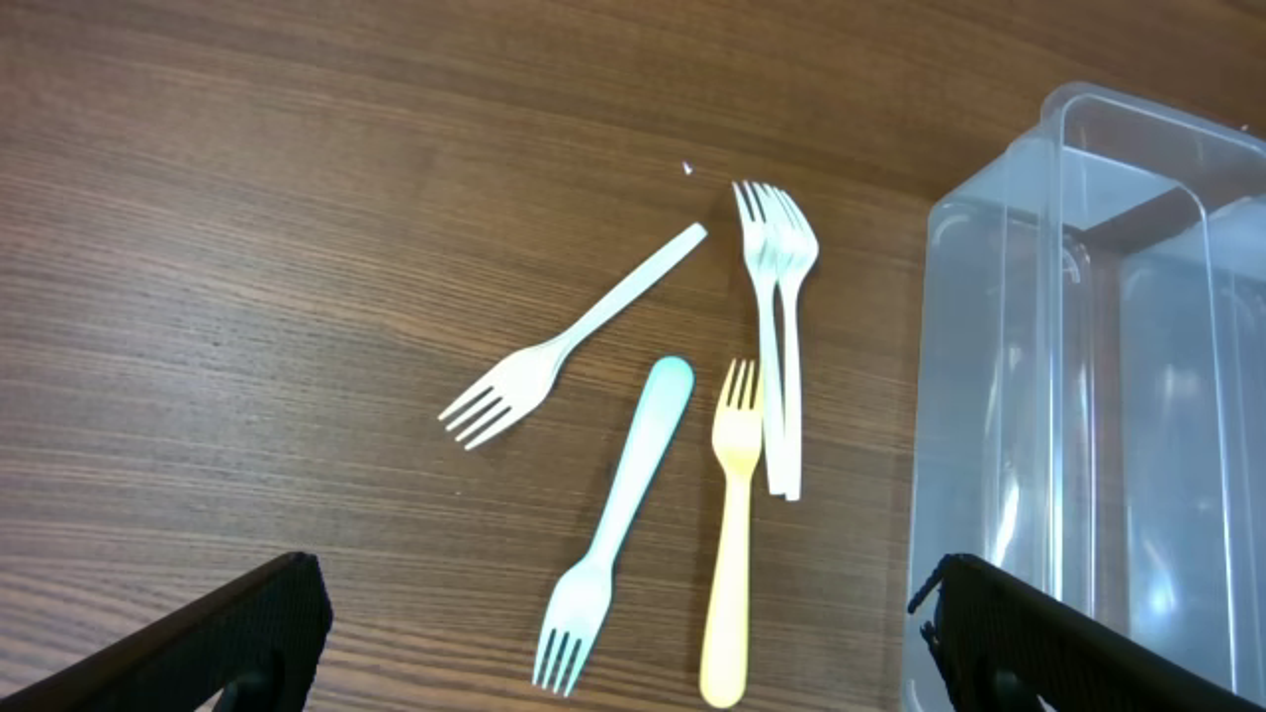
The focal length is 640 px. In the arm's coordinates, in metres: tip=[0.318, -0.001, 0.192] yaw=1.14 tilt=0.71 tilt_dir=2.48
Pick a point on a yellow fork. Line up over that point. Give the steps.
Yellow fork: at (736, 426)
Spot straight below the gripper: (540, 531)
Error right in the picture ≈ 0.093 m
Error up in the picture ≈ 0.051 m
Picture right, in the arm's axes = (cos(yaw), sin(yaw)) = (cos(1.14), sin(1.14)) = (0.418, 0.909)
Picture up, in the arm's axes = (-sin(yaw), cos(yaw)) = (-0.909, 0.418)
Move = error right × picture right + error up × picture up = 0.093 × (0.418, 0.909) + 0.051 × (-0.909, 0.418) = (-0.007, 0.106) m
Target = tip + move = (0.318, -0.001) + (-0.007, 0.106) = (0.311, 0.105) m
Distance to move = √((-0.007)² + 0.106²) = 0.106 m
Lined up before the move (within 0.02 m)? 0.106 ≥ 0.02, so no
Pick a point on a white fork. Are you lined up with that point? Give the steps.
White fork: at (503, 396)
Spot straight below the gripper: (540, 531)
Error right in the picture ≈ -0.020 m
Error up in the picture ≈ 0.060 m
Picture right, in the arm's axes = (cos(yaw), sin(yaw)) = (cos(1.14), sin(1.14)) = (0.418, 0.909)
Picture up, in the arm's axes = (-sin(yaw), cos(yaw)) = (-0.909, 0.418)
Move = error right × picture right + error up × picture up = -0.020 × (0.418, 0.909) + 0.060 × (-0.909, 0.418) = (-0.063, 0.007) m
Target = tip + move = (0.318, -0.001) + (-0.063, 0.007) = (0.255, 0.006) m
Distance to move = √((-0.063)² + 0.007²) = 0.063 m
Lined up (within 0.02 m)? 0.063 ≥ 0.02, so no
